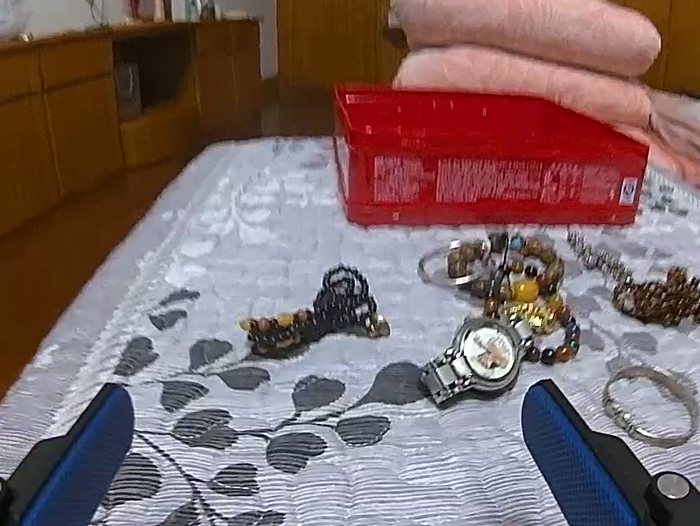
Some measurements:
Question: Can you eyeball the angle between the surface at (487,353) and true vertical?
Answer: ~56 deg

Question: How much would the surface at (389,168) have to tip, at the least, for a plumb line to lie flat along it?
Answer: ~1 deg

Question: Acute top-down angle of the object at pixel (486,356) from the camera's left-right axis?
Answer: ~21 deg

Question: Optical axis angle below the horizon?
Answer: ~28 deg

